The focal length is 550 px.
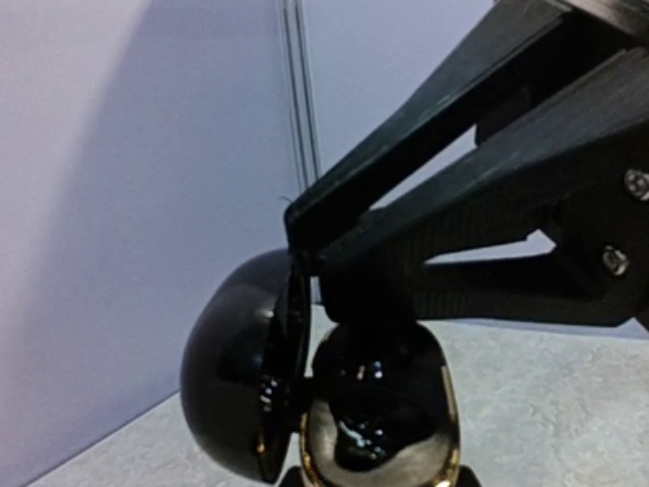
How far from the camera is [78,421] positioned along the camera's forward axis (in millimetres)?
629

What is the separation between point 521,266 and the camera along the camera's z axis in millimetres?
114

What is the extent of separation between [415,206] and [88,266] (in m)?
0.627

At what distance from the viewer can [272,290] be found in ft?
0.308

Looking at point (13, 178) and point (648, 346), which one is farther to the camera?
point (648, 346)

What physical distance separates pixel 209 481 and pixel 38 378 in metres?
0.234

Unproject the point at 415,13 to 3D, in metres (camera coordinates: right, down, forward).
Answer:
(0.136, -0.350, 0.787)

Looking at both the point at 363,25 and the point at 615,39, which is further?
the point at 363,25

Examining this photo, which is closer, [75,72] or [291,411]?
[291,411]

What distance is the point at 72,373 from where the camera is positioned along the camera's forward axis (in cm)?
62.2

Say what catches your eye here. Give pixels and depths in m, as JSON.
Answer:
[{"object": "glossy black charging case", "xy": [374, 425], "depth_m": 0.084}]

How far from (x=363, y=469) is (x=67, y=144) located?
0.631m

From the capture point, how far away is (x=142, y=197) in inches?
27.60

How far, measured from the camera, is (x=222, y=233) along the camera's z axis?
826mm

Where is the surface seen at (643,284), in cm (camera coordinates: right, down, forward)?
(6.9, 1.0, 10.7)

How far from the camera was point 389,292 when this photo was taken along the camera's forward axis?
9.9 centimetres

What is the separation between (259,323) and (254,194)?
2.644 ft

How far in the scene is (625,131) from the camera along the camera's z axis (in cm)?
8.2
